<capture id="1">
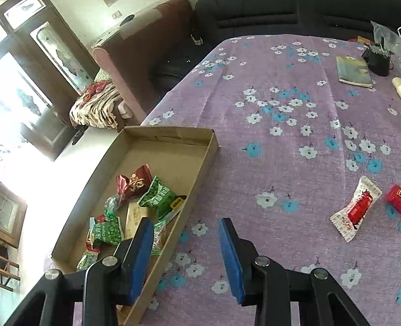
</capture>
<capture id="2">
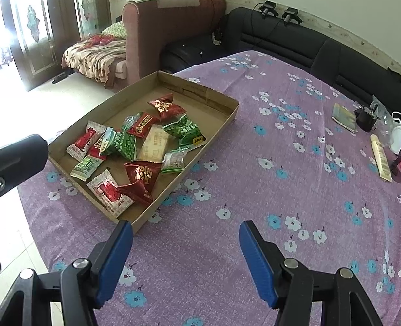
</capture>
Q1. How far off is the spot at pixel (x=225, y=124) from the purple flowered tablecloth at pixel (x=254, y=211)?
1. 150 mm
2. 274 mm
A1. 1

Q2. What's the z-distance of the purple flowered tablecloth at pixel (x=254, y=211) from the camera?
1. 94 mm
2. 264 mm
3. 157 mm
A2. 2

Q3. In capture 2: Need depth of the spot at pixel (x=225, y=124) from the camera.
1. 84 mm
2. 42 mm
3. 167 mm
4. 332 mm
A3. 4

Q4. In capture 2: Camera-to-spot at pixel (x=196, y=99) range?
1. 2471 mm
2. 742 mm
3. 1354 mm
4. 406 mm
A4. 4

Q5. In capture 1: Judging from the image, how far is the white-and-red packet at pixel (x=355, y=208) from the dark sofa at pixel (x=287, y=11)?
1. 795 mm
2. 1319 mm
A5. 2

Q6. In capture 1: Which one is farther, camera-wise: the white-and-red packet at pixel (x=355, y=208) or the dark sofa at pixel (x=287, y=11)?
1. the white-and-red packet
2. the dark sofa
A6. 2

